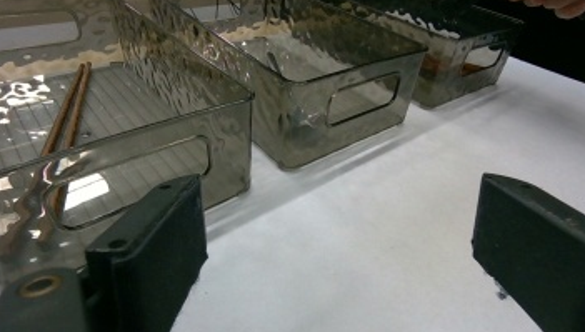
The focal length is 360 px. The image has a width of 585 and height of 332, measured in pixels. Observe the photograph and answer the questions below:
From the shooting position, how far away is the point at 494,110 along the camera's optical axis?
0.394 metres

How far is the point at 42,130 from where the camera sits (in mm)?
302

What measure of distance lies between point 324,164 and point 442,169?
0.102 metres

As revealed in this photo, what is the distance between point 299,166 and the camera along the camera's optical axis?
0.286 meters

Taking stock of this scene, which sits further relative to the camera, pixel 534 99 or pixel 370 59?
pixel 534 99

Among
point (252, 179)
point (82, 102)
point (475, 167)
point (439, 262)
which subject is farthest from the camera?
point (82, 102)

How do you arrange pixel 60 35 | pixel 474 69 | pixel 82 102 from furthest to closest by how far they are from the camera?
1. pixel 474 69
2. pixel 60 35
3. pixel 82 102

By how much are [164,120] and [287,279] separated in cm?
11.0

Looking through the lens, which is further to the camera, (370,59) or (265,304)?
(370,59)

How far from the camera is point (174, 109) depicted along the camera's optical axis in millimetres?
335

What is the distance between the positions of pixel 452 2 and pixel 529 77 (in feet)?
0.621

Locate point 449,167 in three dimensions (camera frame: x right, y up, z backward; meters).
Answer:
(0.136, -0.001, -0.306)

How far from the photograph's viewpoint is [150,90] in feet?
1.191

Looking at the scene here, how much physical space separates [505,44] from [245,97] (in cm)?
33.9

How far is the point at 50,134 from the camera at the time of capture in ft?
0.951

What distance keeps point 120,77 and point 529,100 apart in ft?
1.528

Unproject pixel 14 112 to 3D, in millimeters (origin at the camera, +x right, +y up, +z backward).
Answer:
(-237, 45, -319)

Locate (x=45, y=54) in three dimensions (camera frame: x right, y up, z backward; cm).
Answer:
(-24.2, 11.0, -36.8)

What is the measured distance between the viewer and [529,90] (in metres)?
0.445

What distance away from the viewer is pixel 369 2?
0.581 meters

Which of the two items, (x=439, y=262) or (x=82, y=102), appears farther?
(x=82, y=102)

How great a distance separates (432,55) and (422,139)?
0.088 m

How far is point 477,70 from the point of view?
1.297 ft
